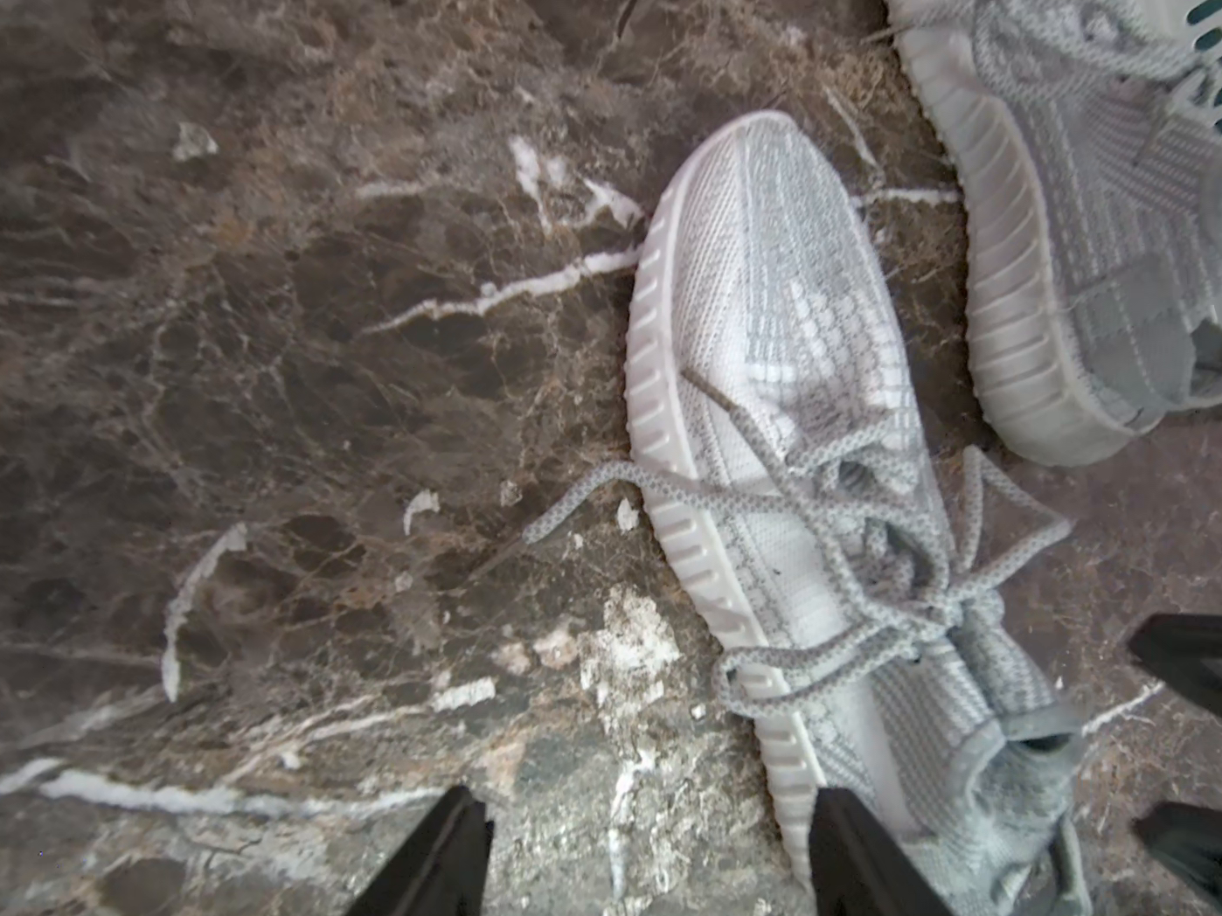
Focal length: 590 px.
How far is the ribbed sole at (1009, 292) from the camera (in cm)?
21.4
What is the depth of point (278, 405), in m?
0.151
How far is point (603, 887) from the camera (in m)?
0.178
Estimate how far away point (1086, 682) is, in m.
0.263
